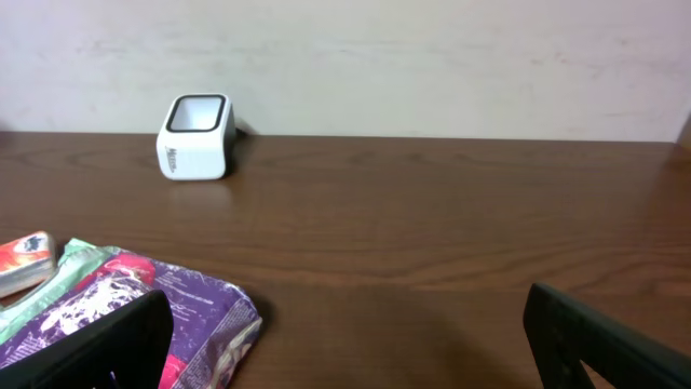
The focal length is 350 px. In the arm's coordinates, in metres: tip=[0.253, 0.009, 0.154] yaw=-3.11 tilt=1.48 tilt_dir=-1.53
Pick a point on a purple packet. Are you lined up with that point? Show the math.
Purple packet: at (217, 320)
Where the gripper would land if lowered vertically: below the picture
Error right in the picture ~ -0.081 m
Error up in the picture ~ 0.086 m
Picture right, in the arm's axes = (cos(yaw), sin(yaw)) = (cos(-3.11), sin(-3.11)) = (-1.000, -0.032)
Picture up, in the arm's axes = (-sin(yaw), cos(yaw)) = (0.032, -1.000)
Move = error right * picture right + error up * picture up = -0.081 * (-1.000, -0.032) + 0.086 * (0.032, -1.000) = (0.084, -0.083) m
Goal = tip + move = (0.253, 0.009) + (0.084, -0.083) = (0.337, -0.074) m
Length of the move = sqrt(0.084**2 + (-0.083)**2) = 0.118 m
Lined up (within 0.02 m)? 0.118 >= 0.02, so no
